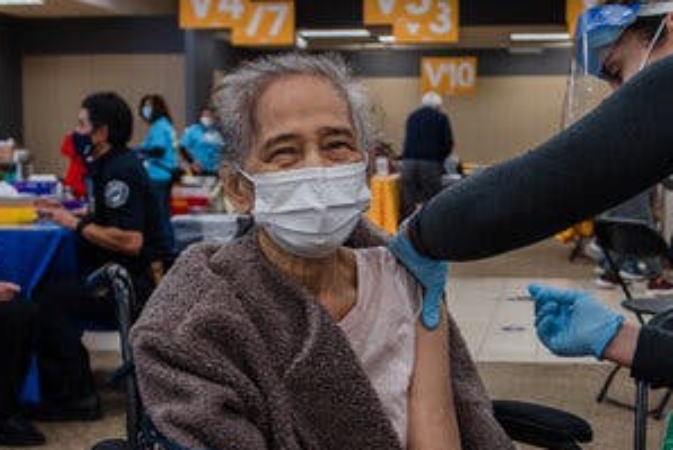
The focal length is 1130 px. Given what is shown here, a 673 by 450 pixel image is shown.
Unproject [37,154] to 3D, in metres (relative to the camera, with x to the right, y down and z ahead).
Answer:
(-4.67, -1.08, 17.95)

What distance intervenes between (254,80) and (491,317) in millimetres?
5487

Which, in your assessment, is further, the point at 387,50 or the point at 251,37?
the point at 387,50

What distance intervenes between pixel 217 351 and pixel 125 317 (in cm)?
33

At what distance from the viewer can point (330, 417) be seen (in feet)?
4.59

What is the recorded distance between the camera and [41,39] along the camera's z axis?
57.2ft

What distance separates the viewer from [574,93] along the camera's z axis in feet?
5.37

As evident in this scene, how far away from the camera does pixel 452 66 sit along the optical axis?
18.5m

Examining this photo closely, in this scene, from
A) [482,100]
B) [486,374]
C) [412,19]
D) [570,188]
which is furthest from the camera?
[482,100]

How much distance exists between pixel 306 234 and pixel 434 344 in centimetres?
23

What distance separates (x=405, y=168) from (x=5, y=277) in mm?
6673

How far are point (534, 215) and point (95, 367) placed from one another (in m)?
4.41

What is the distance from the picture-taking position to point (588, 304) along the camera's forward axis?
1469 millimetres

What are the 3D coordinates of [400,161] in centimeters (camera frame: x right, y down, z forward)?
(65, -63, 1139)

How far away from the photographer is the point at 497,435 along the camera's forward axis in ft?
4.97

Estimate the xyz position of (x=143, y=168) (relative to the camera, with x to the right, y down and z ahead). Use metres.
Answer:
(-0.76, -0.22, 4.51)

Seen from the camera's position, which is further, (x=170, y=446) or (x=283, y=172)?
(x=283, y=172)

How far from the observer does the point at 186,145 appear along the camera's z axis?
11.1m

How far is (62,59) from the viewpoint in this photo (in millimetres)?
17452

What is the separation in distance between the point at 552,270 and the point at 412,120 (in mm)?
2140

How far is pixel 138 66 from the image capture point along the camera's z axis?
56.5 feet

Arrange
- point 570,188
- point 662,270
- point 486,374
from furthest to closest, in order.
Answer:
point 662,270, point 486,374, point 570,188
